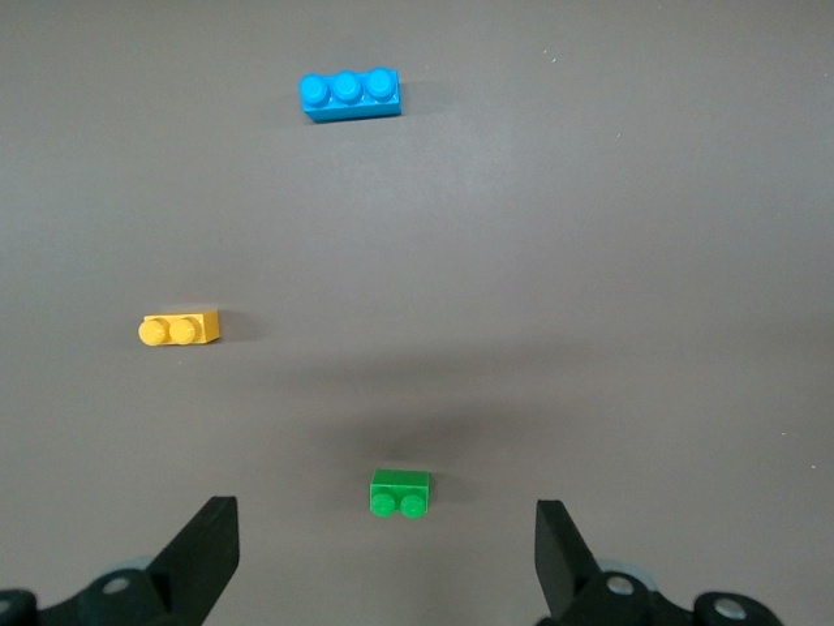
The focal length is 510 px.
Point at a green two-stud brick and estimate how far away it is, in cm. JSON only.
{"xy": [400, 492], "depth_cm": 53.6}
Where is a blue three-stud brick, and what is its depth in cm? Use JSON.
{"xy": [351, 94], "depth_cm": 46.9}
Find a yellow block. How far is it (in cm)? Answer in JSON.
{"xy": [180, 329], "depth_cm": 50.6}
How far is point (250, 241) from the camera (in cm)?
54.4
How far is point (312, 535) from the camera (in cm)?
59.2
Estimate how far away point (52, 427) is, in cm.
57.8
